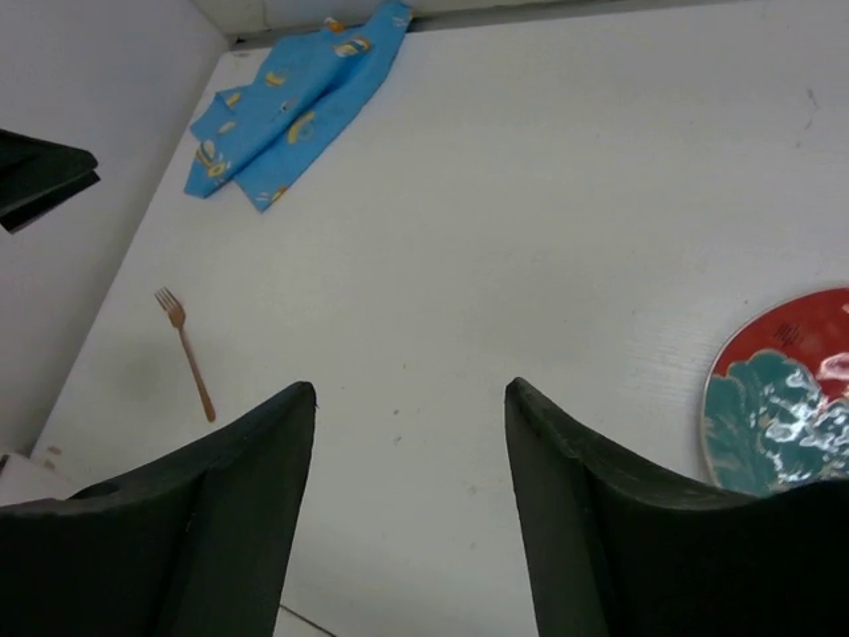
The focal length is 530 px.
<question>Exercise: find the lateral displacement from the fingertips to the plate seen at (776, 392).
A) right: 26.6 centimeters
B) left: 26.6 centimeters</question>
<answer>A) right: 26.6 centimeters</answer>
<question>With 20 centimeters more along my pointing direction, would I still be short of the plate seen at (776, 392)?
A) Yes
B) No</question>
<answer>B) No</answer>
